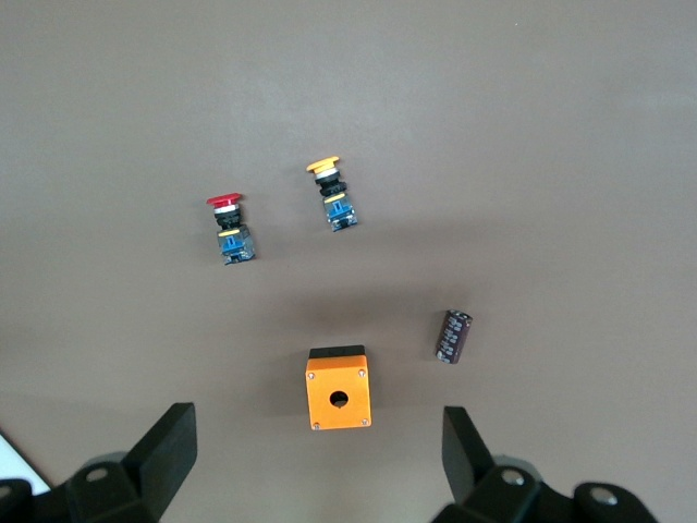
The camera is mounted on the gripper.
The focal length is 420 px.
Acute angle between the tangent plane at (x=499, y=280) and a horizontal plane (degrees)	0
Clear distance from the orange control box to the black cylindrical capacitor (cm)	8.9
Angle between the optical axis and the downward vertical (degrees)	13
